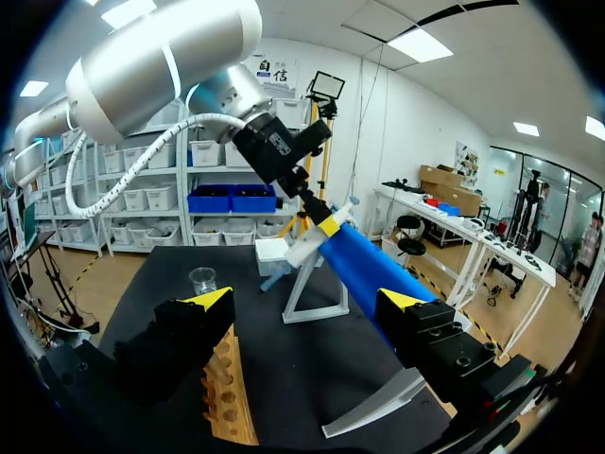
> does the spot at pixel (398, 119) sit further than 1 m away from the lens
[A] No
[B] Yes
[B]
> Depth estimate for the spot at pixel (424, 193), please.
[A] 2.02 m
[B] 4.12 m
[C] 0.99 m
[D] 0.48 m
[A]
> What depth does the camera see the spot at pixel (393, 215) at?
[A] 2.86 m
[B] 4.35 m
[A]
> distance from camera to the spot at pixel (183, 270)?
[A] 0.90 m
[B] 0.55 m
[B]
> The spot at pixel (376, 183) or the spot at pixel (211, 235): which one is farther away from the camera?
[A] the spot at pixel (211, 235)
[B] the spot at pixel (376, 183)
[B]
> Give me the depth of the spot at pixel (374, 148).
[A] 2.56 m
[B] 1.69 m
[A]
